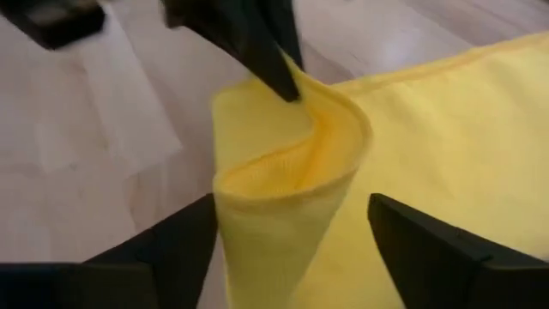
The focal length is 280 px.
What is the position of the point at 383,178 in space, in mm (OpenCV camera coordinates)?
(66, 14, 171)

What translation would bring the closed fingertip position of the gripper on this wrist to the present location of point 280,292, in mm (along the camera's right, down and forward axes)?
(-8, 46, 22)

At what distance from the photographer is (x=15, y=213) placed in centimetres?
17.4

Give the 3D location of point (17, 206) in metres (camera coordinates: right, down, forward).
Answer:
(-0.165, 0.032, 0.177)

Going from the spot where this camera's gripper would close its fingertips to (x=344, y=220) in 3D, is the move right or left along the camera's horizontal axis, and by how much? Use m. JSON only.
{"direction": "right", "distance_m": 0.028}

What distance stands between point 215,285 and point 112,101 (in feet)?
0.56

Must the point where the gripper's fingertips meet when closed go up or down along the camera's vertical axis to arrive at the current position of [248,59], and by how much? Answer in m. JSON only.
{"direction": "up", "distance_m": 0.065}

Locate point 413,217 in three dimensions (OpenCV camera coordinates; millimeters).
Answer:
(42, 19, 84)

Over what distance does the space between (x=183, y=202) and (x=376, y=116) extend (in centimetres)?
14.3

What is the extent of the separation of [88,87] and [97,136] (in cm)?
6.0

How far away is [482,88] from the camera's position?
0.678 feet

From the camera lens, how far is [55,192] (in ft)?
0.59

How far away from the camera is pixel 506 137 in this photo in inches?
7.13

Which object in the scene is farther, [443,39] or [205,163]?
[443,39]

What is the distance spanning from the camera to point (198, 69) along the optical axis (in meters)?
0.24

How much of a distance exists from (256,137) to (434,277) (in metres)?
0.12

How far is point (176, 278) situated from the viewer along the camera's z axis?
0.227ft

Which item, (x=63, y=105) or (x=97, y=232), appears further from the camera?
(x=63, y=105)

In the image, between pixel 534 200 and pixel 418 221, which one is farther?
pixel 534 200

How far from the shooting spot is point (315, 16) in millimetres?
274

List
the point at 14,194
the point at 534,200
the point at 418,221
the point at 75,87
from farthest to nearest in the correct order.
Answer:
1. the point at 75,87
2. the point at 14,194
3. the point at 534,200
4. the point at 418,221

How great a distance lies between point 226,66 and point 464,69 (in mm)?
193

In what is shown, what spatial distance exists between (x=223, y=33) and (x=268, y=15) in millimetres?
23

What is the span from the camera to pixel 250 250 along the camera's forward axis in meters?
0.11

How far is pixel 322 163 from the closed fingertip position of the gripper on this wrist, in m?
0.03

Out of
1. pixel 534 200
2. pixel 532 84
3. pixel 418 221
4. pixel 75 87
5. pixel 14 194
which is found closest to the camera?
pixel 418 221

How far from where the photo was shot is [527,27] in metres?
0.24
